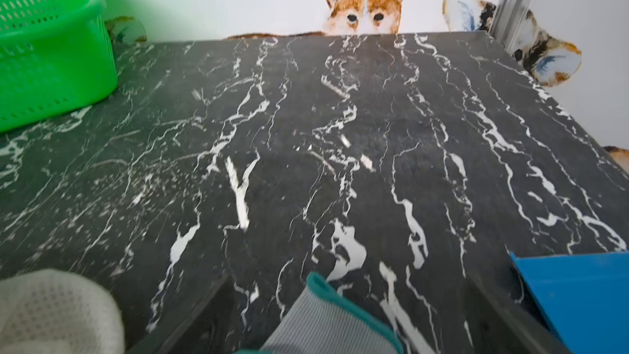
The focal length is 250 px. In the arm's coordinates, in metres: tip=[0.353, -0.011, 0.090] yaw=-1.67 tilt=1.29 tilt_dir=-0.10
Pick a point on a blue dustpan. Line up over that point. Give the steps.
Blue dustpan: pixel (623, 299)
Going straight down, the gripper lands at: (352, 336)
Error right in the image ≈ 0.169 m
Error up in the image ≈ 0.019 m
Image right, in the arm's axes = (cos(yaw), sin(yaw)) = (cos(-1.67), sin(-1.67)) = (-0.099, -0.995)
Image up, in the arm's axes = (-sin(yaw), cos(yaw)) = (0.995, -0.099)
Move = error right * image right + error up * image up = 0.169 * (-0.099, -0.995) + 0.019 * (0.995, -0.099) = (0.002, -0.170) m
Goal = tip + move = (0.353, -0.011) + (0.002, -0.170) = (0.355, -0.181) m
Distance to move = sqrt(0.002^2 + (-0.170)^2) = 0.170 m
Lined up to begin with (within 0.02 m)? 0.170 >= 0.02, so no
